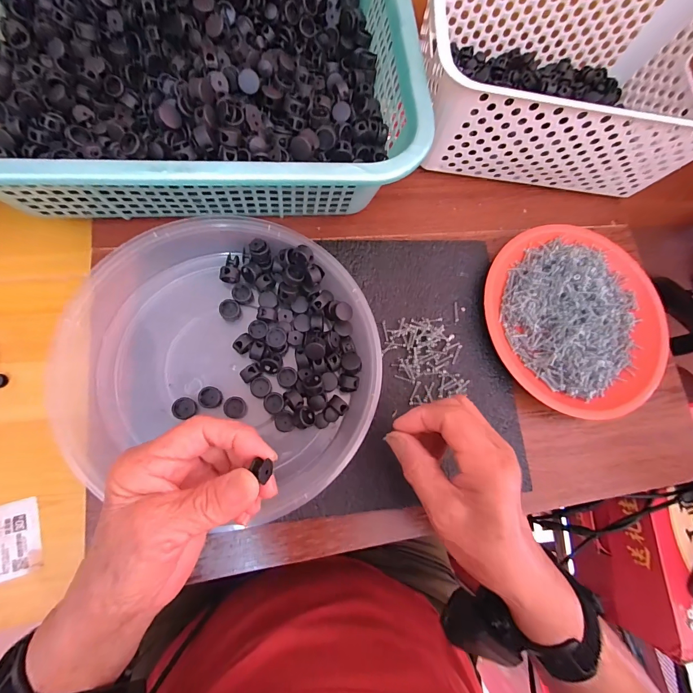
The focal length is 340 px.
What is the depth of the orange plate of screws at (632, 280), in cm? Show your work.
Edges: (580, 226), (580, 419)
Physical size ≈ 19.4 cm
Apparent size = 419 - 226 = 193 px
Depth = focal length · physical size / apparent size = 340 · 19.4 / 193 = 34.2 cm
